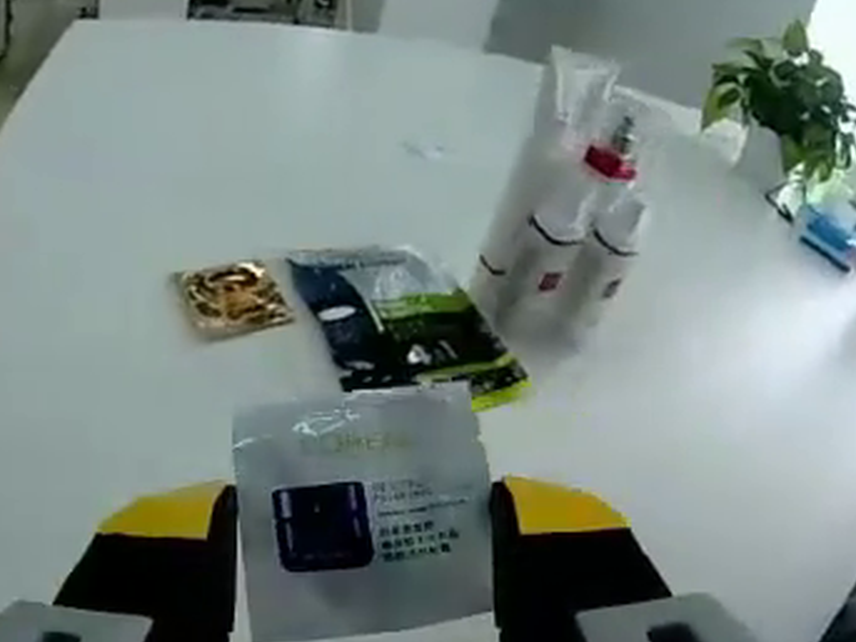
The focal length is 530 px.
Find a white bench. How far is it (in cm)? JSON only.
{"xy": [158, 166], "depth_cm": 42.2}
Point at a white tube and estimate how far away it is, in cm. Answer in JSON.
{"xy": [557, 183], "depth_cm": 29.7}
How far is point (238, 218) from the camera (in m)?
0.38
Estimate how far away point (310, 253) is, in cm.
36.2
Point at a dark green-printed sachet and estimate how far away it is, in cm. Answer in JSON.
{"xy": [408, 325], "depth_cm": 31.7}
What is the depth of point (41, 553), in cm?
15.4
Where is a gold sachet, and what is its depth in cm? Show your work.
Position in the image: (230, 296)
Opposite edges: (186, 310), (279, 288)
Size in pixels = sqrt((279 - 186)**2 + (310 - 288)**2) = 96 px
Physical size ~ 5.9 cm
Distance from the camera = focal length * physical size / size in pixels = 530 * 5.9 / 96 = 32.6 cm
